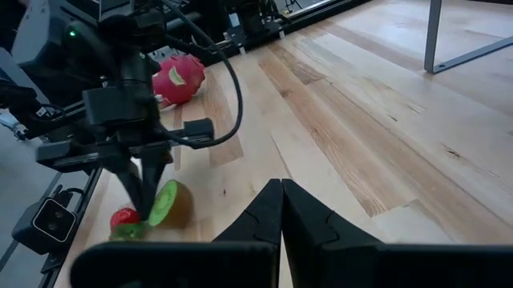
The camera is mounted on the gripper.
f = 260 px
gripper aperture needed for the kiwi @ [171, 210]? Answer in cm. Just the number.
4.2

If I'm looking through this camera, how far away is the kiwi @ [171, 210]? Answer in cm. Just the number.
25.6

